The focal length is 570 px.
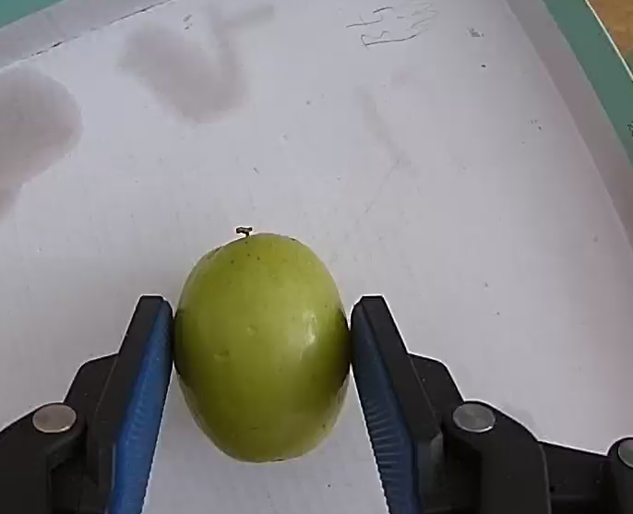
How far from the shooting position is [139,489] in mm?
79

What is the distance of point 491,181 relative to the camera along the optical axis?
15.5cm

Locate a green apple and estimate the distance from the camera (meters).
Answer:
[260, 346], 0.106 meters

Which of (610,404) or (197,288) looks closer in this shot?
(197,288)

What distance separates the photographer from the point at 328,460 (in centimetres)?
14.3

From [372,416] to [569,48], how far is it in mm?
118

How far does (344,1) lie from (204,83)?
5.2 cm

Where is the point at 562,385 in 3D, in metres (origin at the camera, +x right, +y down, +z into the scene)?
(0.068, 0.037, 0.145)

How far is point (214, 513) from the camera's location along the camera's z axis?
14.1cm

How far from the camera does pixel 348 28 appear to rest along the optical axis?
0.536ft

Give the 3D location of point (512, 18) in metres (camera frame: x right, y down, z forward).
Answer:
(0.065, -0.074, 0.164)

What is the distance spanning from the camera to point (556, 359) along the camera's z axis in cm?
14.6

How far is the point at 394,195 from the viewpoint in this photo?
6.07 inches

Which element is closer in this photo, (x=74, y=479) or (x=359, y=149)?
(x=74, y=479)

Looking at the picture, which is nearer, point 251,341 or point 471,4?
point 251,341

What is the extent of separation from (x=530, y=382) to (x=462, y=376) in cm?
2.0

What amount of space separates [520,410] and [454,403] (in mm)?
69

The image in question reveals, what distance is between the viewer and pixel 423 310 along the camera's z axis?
149mm
